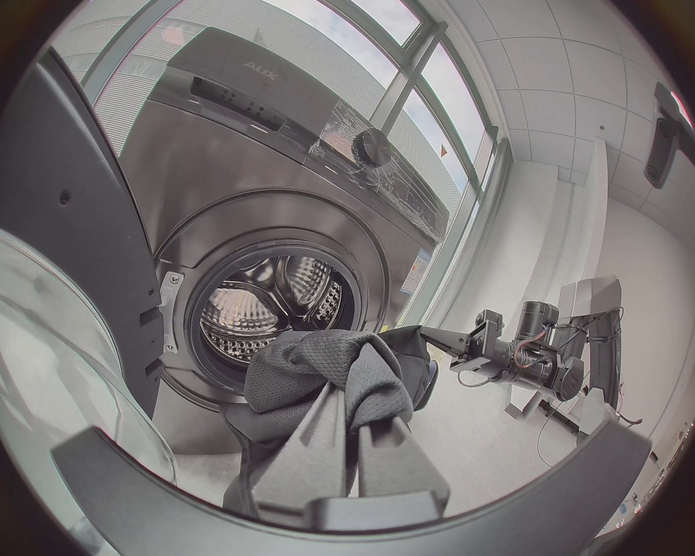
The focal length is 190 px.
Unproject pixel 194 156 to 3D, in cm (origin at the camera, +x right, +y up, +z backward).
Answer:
(-16.4, 13.0, -14.4)

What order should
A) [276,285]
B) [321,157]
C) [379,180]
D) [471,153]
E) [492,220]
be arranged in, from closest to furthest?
[321,157], [379,180], [276,285], [471,153], [492,220]

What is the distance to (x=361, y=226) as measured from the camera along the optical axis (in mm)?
303

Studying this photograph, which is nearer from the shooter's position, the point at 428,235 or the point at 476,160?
the point at 428,235

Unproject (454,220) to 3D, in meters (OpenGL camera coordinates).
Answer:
(1.190, 0.631, -1.869)

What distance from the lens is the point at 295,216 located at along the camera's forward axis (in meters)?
0.245

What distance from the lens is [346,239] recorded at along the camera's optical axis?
0.306m

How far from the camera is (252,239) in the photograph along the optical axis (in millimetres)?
227

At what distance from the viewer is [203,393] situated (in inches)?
10.35

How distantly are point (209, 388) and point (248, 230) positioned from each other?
0.297m

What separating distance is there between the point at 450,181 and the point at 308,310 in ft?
6.189

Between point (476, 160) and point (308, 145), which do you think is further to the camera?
point (476, 160)

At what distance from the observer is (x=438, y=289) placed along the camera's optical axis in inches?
84.54

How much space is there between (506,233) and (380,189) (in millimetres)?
2526

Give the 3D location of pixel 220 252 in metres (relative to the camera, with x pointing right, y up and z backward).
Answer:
(-0.160, 0.032, -0.209)

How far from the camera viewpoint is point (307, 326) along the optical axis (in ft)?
2.118

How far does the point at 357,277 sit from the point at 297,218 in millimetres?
151

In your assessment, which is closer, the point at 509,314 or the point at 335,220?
the point at 335,220

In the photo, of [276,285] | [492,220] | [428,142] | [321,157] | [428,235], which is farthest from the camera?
[492,220]

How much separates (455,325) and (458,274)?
678mm

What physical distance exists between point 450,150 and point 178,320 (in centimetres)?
220.6

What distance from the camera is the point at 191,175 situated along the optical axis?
15.0 centimetres

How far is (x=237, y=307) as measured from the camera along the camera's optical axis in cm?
53.3
